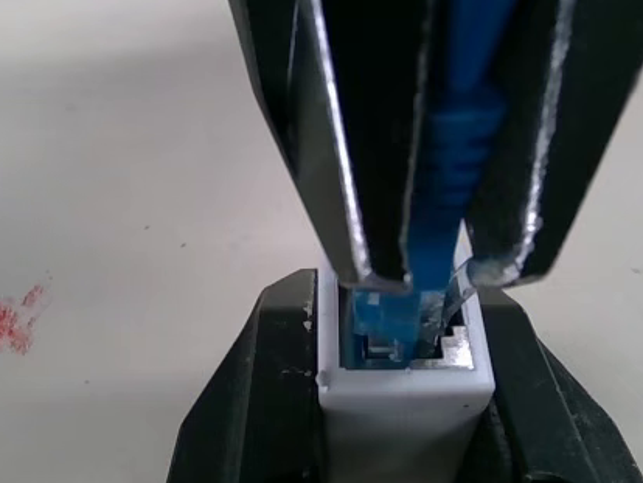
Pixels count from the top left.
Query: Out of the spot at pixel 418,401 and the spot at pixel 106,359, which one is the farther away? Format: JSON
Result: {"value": "spot at pixel 106,359"}
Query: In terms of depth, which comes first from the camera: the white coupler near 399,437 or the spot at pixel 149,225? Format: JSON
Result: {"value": "white coupler near 399,437"}
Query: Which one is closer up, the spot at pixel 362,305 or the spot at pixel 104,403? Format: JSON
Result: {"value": "spot at pixel 362,305"}
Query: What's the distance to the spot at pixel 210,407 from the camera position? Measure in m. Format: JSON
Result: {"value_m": 0.067}
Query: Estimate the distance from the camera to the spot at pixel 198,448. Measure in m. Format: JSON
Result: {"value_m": 0.062}
